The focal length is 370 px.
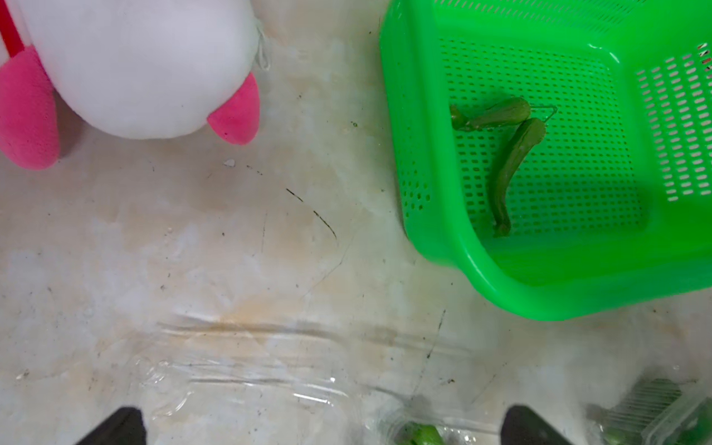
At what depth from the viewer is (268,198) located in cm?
24.8

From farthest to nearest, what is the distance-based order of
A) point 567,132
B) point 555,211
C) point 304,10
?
point 567,132
point 555,211
point 304,10

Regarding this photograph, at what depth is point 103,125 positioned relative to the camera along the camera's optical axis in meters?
0.172

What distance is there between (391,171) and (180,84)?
0.168 m

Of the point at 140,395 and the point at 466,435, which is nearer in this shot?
the point at 140,395

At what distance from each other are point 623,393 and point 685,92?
0.283 meters

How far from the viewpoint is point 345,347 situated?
25.6 centimetres

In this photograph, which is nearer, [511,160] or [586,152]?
[511,160]

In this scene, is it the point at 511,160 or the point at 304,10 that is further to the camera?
the point at 511,160

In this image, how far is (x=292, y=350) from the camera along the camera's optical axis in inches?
9.44

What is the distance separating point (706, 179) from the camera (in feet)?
1.302

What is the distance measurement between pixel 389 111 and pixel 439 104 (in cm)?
11.0

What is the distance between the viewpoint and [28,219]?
18.8 centimetres

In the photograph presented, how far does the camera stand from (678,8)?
392mm

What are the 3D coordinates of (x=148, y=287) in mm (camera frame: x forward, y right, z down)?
(209, -121, 35)

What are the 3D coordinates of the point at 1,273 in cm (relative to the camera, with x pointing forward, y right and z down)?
(17.9, -18.5, 2.5)

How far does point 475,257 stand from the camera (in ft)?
0.629

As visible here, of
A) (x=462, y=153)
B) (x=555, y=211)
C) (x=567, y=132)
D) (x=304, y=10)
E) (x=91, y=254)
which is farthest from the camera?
(x=567, y=132)

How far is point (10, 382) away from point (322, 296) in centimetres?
17.4

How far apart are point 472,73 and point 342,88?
0.428ft

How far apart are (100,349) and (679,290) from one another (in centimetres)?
34.5

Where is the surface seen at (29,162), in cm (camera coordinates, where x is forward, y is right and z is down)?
(17.1, -16.3, -2.8)

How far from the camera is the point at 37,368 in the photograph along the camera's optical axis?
0.180m
